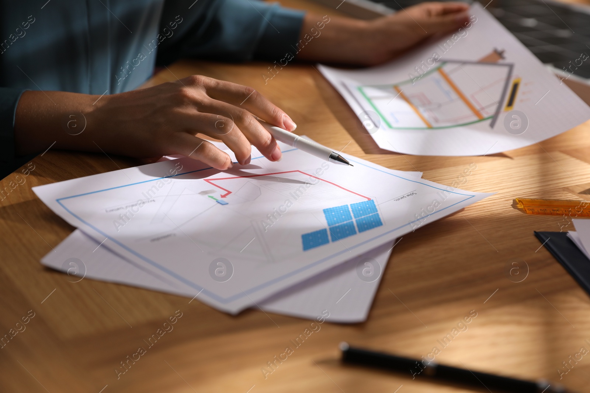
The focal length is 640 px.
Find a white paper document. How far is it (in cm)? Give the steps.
Location: (249, 218)
Endpoints: (51, 208), (486, 194)
Size in the image = √((486 - 51)² + (208 - 194)²) = 435 px
Physical size ≈ 33.5 cm
Distance = focal length · physical size / size in the image = 640 · 33.5 / 435 = 49.3 cm
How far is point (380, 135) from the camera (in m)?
0.628
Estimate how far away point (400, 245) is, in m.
0.480
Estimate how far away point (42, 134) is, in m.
0.560
